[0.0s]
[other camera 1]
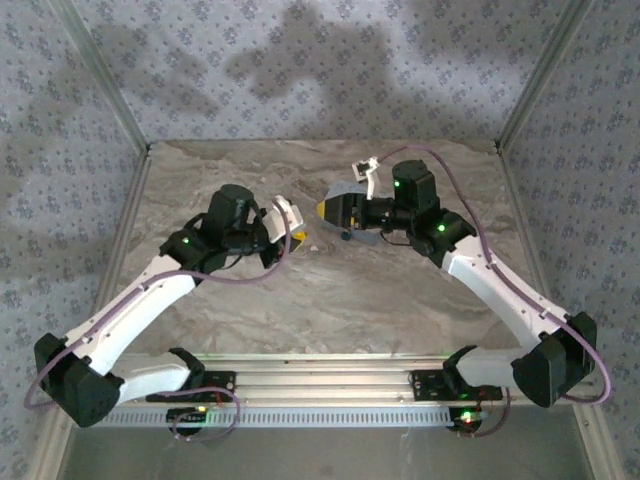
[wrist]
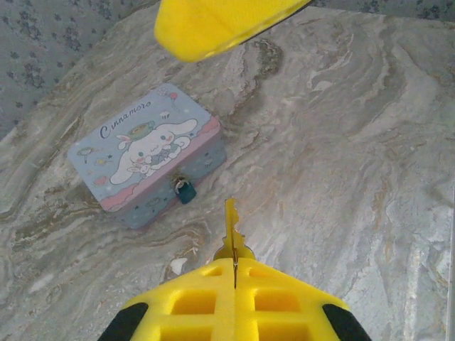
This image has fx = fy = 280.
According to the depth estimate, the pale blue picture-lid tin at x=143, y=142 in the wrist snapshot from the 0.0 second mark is 0.356 m from the camera.
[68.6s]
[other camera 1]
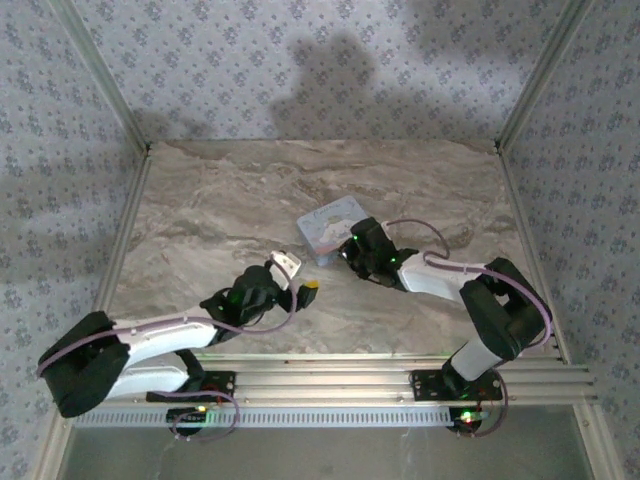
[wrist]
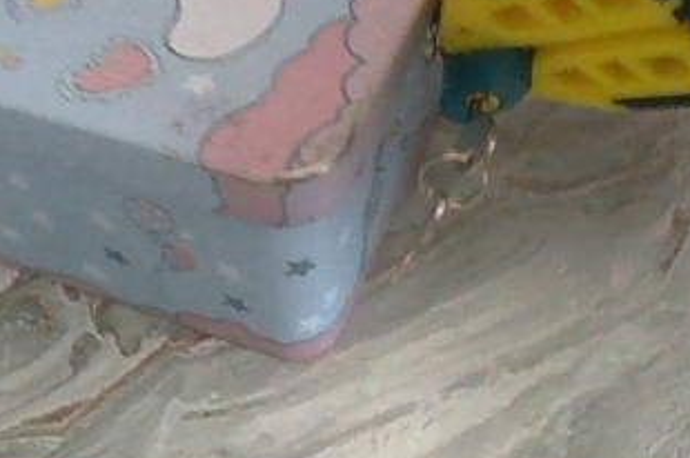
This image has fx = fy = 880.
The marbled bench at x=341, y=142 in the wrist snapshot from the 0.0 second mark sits 0.408 m from the camera.
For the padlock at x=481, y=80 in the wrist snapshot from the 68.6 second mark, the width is 0.020 m.
